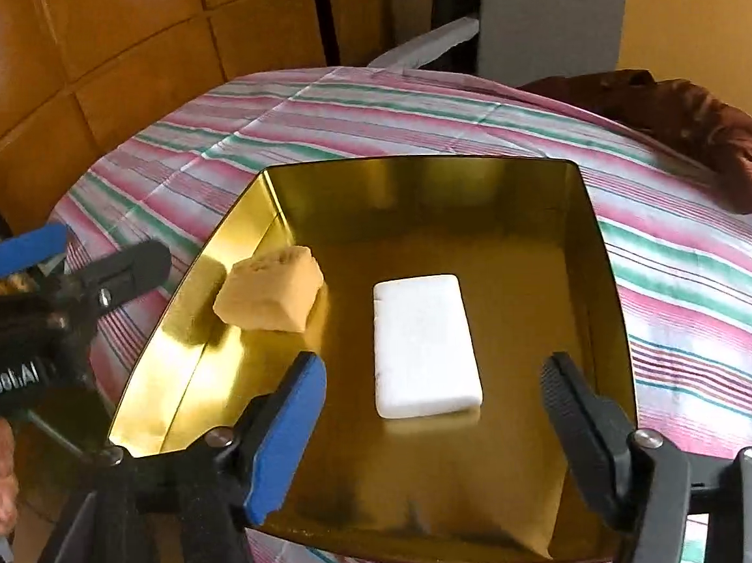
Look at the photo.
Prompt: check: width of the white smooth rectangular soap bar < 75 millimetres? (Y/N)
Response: Y

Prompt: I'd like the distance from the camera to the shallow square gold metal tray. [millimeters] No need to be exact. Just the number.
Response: 232

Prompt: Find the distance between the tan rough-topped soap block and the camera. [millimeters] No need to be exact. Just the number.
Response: 247

